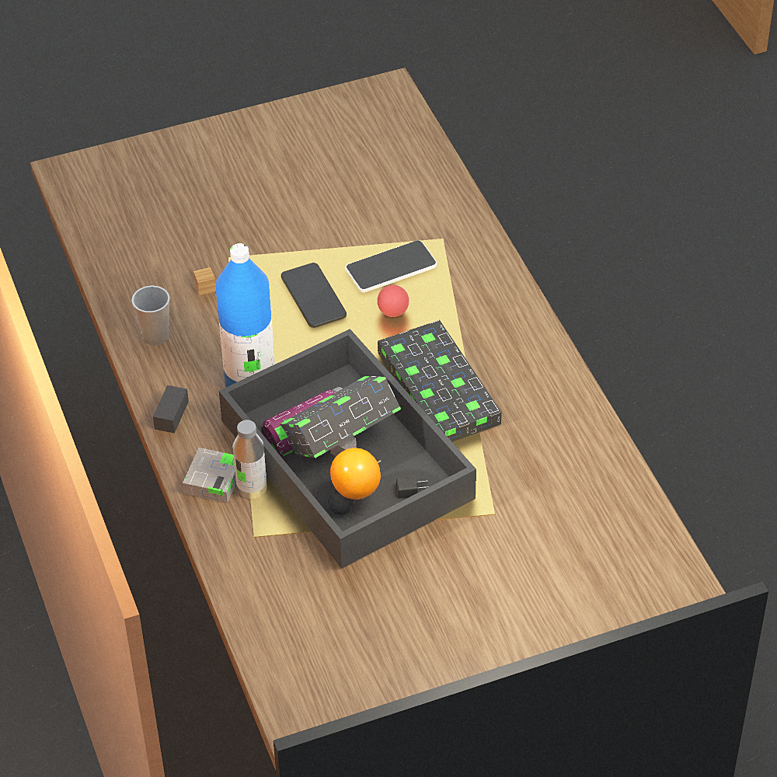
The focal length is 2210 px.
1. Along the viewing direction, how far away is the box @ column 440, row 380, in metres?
Approx. 3.76 m.
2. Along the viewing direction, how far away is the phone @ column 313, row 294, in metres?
Approx. 3.93 m.
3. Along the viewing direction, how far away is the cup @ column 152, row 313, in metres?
Approx. 3.80 m.
